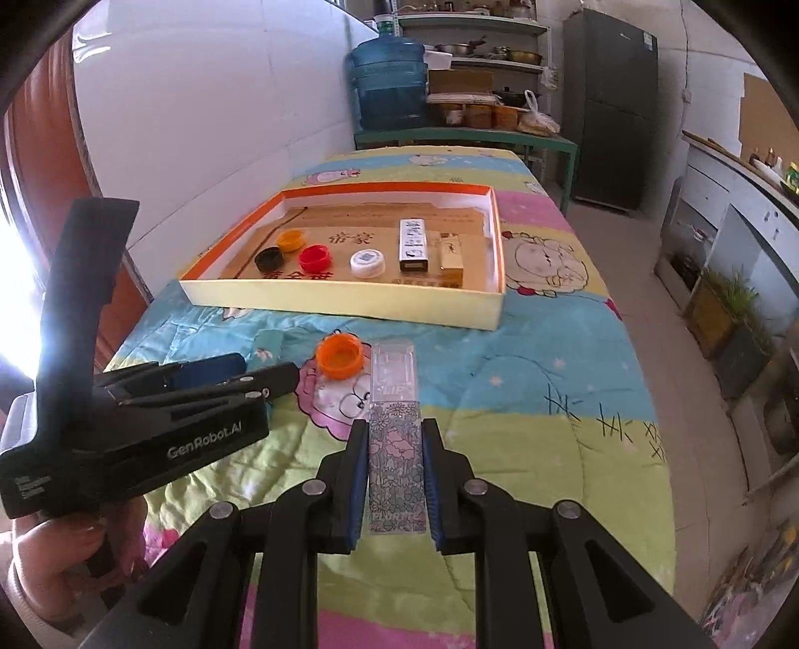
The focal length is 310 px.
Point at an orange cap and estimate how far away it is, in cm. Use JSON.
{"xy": [339, 352], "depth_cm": 20.6}
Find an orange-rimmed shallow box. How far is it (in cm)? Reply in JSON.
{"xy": [484, 294], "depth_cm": 19.2}
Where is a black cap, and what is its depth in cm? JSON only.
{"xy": [270, 257], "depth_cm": 28.7}
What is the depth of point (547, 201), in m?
0.39
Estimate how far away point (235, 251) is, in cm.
32.4
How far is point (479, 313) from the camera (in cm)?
20.5
